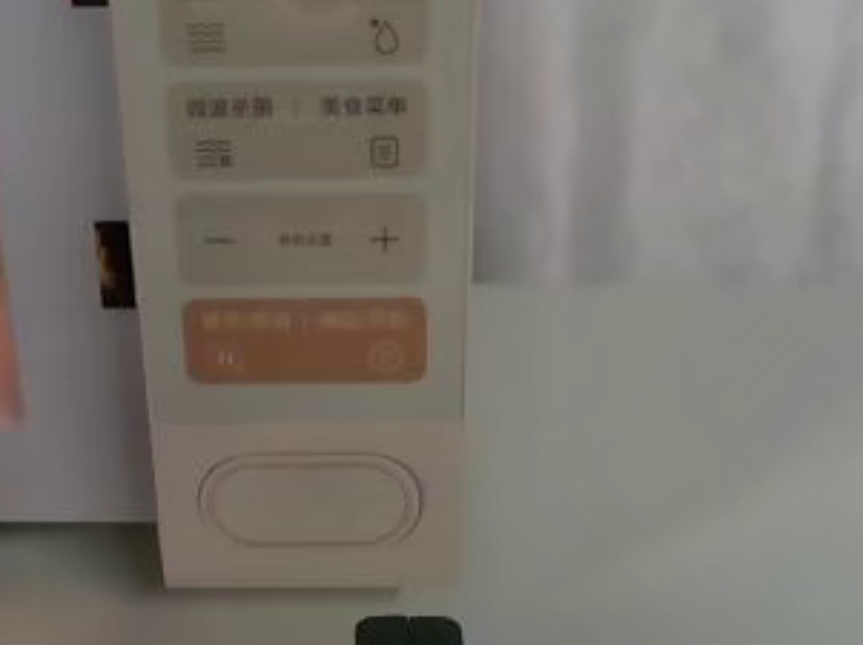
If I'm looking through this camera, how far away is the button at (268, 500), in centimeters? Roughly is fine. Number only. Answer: 29
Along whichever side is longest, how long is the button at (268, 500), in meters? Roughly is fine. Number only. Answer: 0.06
